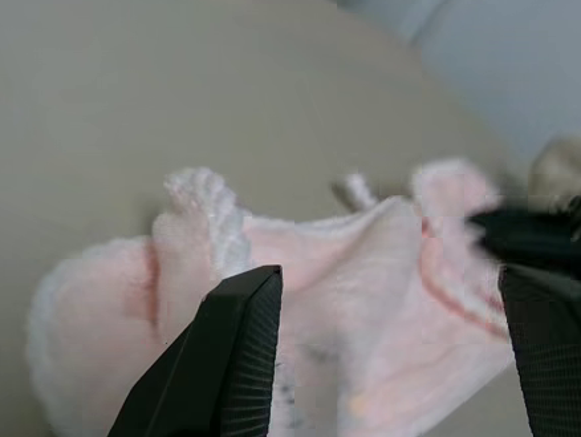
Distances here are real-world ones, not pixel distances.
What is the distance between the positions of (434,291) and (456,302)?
14mm

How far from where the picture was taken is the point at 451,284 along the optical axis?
28.1 centimetres

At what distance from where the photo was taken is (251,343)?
0.077 metres

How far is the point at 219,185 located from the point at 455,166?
24.4 centimetres

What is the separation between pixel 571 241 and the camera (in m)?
0.265

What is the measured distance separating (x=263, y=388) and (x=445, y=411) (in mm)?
164

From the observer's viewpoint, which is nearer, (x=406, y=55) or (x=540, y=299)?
(x=540, y=299)

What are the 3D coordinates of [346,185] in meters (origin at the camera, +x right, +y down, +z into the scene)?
(0.036, -0.021, 0.335)

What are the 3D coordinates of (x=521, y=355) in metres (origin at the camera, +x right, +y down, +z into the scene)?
(0.042, 0.025, 0.091)

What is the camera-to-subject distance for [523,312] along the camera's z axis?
9.0 cm

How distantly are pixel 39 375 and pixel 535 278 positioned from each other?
0.126m

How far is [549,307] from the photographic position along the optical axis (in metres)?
0.079

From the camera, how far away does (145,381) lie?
0.069m

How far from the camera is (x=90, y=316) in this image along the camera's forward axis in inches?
6.23

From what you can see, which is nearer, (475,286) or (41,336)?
(41,336)

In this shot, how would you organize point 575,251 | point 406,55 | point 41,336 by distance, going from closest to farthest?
point 41,336 < point 575,251 < point 406,55

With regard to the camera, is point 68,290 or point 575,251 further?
point 575,251

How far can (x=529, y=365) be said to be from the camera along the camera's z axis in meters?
0.086

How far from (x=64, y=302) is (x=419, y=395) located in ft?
0.451

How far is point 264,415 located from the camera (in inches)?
3.23

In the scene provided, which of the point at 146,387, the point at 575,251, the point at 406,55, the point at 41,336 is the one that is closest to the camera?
the point at 146,387

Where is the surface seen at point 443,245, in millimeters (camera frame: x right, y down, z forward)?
(91, 16, 302)
